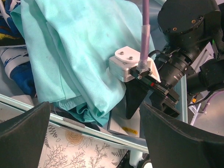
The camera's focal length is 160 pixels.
**Estimate the true distance between point (59,23) and point (118,72). Round it.**
0.11 meters

**Can you tell how far point (118,72) is from the camera? Round it.**
0.24 meters

**The blue-and-white printed cloth seen at (11,57) is how far from the camera? Round it.**
0.26 meters

**how far away is the blue-and-white printed cloth seen at (11,57) from point (38,90)
Round it.**
0.09 meters

